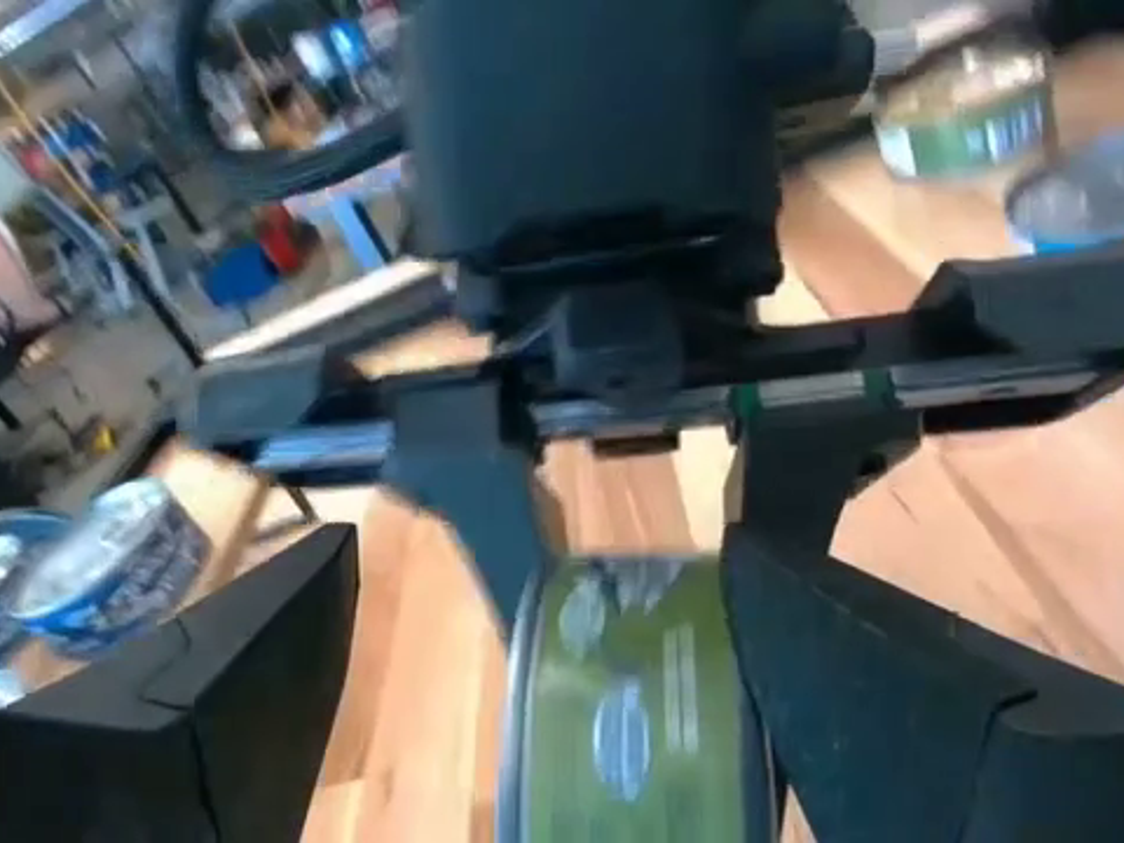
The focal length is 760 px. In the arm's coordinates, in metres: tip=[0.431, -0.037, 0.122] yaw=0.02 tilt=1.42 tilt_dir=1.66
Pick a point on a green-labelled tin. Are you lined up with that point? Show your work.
Green-labelled tin: at (624, 706)
Spot straight below the gripper: (605, 655)
Error right in the image ≈ 0.000 m
Error up in the image ≈ -0.007 m
Image right, in the arm's axes = (cos(yaw), sin(yaw)) = (cos(0.02), sin(0.02)) = (1.000, 0.020)
Image up, in the arm's axes = (-sin(yaw), cos(yaw)) = (-0.020, 1.000)
Move = error right * image right + error up * image up = 0.000 * (1.000, 0.020) + (-0.007) * (-0.020, 1.000) = (0.000, -0.007) m
Goal = tip + move = (0.431, -0.037) + (0.000, -0.007) = (0.431, -0.044) m
Length of the move = sqrt(0.000^2 + (-0.007)^2) = 0.007 m
Lined up (within 0.02 m)? 0.007 < 0.02, so yes
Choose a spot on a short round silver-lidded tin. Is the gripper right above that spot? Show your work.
Short round silver-lidded tin: at (108, 581)
Spot straight below the gripper: (605, 655)
Error right in the image ≈ -0.213 m
Error up in the image ≈ 0.160 m
Image right, in the arm's axes = (cos(yaw), sin(yaw)) = (cos(0.02), sin(0.02)) = (1.000, 0.020)
Image up, in the arm's axes = (-sin(yaw), cos(yaw)) = (-0.020, 1.000)
Move = error right * image right + error up * image up = -0.213 * (1.000, 0.020) + 0.160 * (-0.020, 1.000) = (-0.216, 0.156) m
Goal = tip + move = (0.431, -0.037) + (-0.216, 0.156) = (0.215, 0.119) m
Length of the move = sqrt((-0.216)^2 + 0.156^2) = 0.266 m
Lined up (within 0.02 m)? 0.266 >= 0.02, so no
